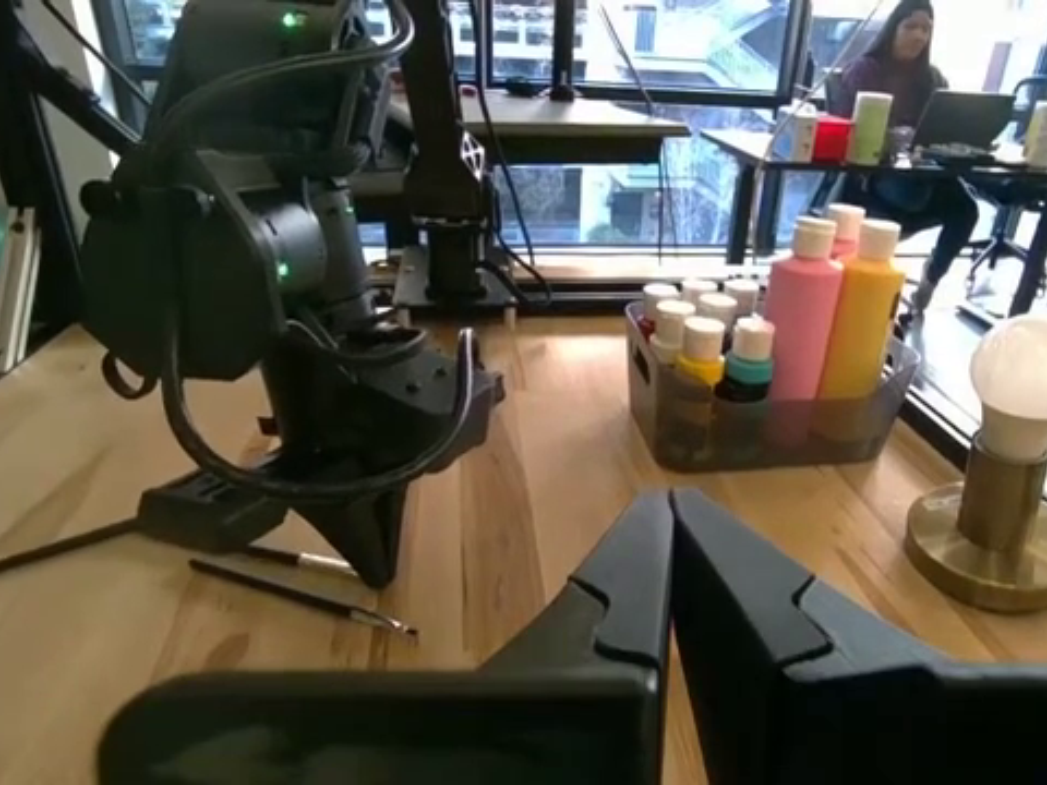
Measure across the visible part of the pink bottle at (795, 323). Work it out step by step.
True size ≈ 12.9 cm
Endpoints: (780, 400), (817, 216)
Size in the image = √((817 - 780)² + (400 - 216)²) = 188 px
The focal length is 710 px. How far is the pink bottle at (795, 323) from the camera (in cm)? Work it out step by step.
Depth = focal length × true size / size in the image = 710 × 12.9 / 188 = 48.7 cm
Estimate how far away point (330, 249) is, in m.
0.304
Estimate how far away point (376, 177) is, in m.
1.016
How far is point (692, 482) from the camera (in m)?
0.489
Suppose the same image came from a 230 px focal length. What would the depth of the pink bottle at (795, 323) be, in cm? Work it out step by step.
Depth = focal length × true size / size in the image = 230 × 12.9 / 188 = 15.8 cm
